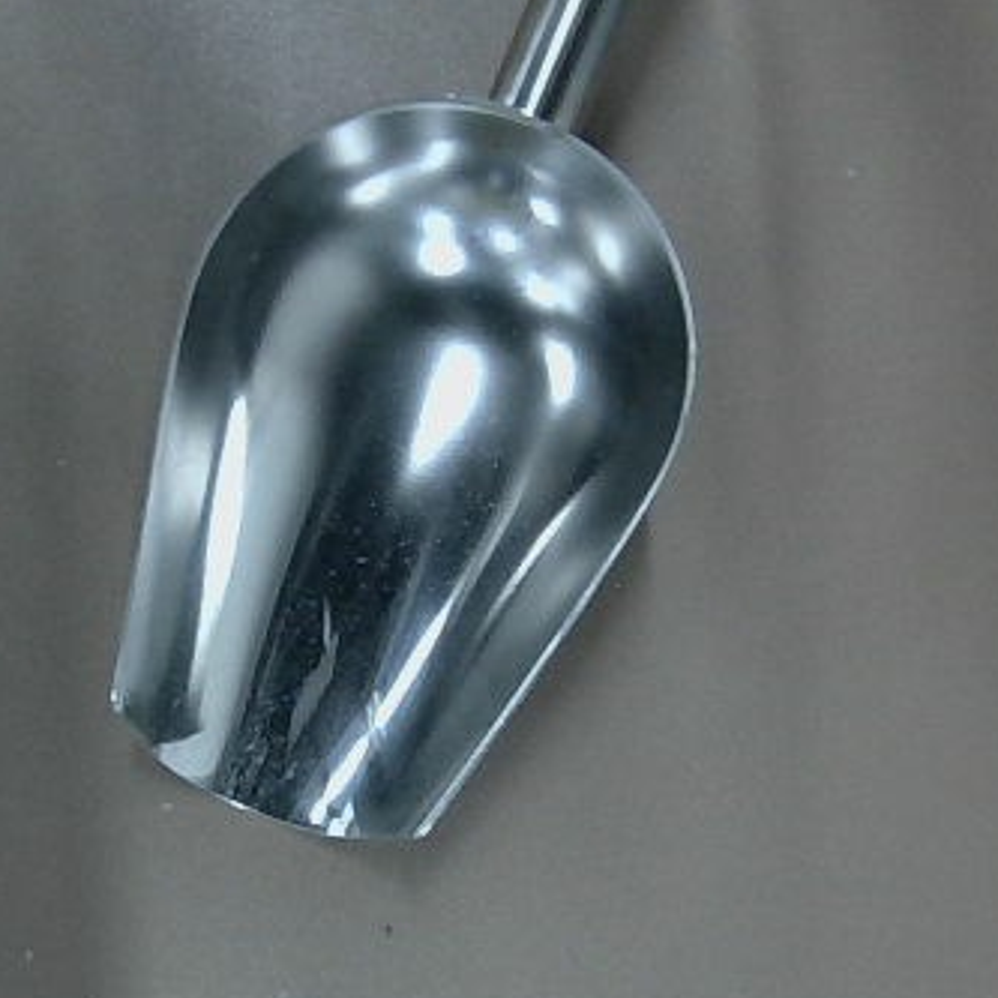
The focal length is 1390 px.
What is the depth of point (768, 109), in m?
0.302
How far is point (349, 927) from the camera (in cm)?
30.1
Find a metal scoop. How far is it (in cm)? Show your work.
Pixel: (397, 484)
Edges: (194, 291), (678, 429)
Apparent span = √((678 - 194)² + (429 - 291)²) = 503 px
Actual span ≈ 9.7 cm
Depth = focal length × actual span / apparent span = 1390 × 9.7 / 503 = 26.8 cm
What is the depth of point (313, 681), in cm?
28.4
